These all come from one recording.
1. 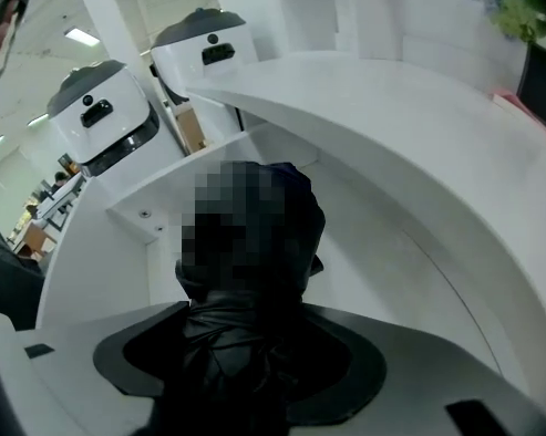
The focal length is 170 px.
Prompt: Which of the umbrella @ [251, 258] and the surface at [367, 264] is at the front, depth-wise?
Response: umbrella @ [251, 258]

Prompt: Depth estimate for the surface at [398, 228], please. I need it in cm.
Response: 17.7

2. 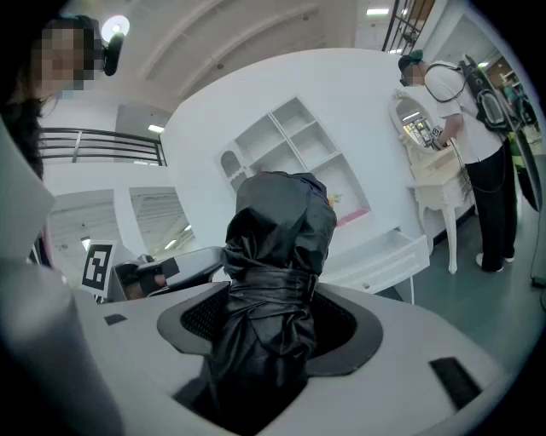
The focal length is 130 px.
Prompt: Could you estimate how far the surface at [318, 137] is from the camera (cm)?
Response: 105.7

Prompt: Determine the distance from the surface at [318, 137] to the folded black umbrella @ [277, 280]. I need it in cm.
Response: 133.2

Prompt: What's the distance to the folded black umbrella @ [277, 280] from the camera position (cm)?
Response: 8.5

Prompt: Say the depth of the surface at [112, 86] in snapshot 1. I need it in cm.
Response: 37.6

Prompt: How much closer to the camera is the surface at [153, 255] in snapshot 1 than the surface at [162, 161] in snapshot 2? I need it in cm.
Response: 175.4

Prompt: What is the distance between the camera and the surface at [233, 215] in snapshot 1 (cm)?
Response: 9.1

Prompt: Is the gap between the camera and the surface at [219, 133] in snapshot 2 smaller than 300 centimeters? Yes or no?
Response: yes

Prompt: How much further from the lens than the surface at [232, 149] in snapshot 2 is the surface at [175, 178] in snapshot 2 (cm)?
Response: 73.2

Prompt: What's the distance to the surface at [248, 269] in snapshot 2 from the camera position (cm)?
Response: 9.3

